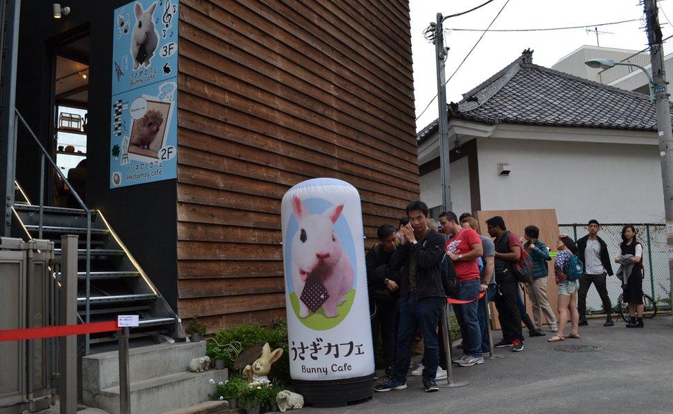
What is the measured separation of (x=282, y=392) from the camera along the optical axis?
18.8 feet

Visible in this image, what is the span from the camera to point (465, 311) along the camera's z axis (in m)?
7.22

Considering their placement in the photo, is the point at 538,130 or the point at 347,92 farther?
the point at 538,130

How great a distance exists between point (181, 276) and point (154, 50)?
274 centimetres

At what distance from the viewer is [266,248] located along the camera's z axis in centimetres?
787

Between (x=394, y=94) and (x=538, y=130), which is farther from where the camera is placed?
(x=538, y=130)

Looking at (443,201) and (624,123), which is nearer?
(443,201)

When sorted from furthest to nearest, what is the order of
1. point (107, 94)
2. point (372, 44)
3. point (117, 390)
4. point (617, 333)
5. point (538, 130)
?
point (538, 130), point (372, 44), point (617, 333), point (107, 94), point (117, 390)

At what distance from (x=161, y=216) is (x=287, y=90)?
3013mm

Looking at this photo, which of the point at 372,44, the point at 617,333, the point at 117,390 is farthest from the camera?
the point at 372,44

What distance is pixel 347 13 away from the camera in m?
10.7

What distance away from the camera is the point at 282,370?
6402 mm

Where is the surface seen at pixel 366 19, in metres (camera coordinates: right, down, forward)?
(0.59, -3.70, 11.40)

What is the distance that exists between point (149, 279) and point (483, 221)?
7331 millimetres

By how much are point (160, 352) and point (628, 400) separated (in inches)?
177

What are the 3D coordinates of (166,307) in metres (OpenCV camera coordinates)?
(-1.88, 1.11, 6.38)

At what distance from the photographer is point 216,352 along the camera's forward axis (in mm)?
6211

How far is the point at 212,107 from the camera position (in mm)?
7172

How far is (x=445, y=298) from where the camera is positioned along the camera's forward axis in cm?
626

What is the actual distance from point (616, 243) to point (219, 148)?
11609mm

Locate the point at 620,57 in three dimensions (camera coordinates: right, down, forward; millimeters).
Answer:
(19313, -10137, 39156)

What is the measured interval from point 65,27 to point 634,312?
10.3 m

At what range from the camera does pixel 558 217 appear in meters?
15.6
